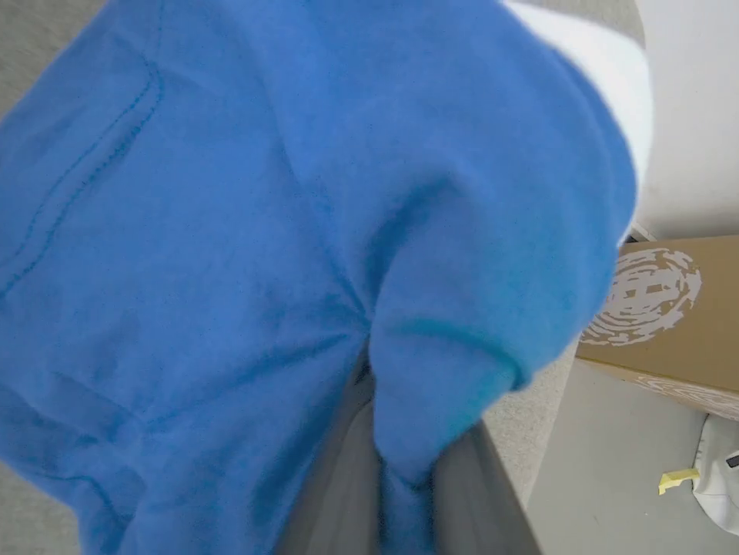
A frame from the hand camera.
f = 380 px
distance from camera to the surface at (716, 65):
37.7 cm
the surface at (61, 44) camera range:
11.8 cm
camera-to-surface at (23, 75) distance:
11.5 cm
more remote of the surface at (43, 58) and the surface at (687, 125):
the surface at (687, 125)
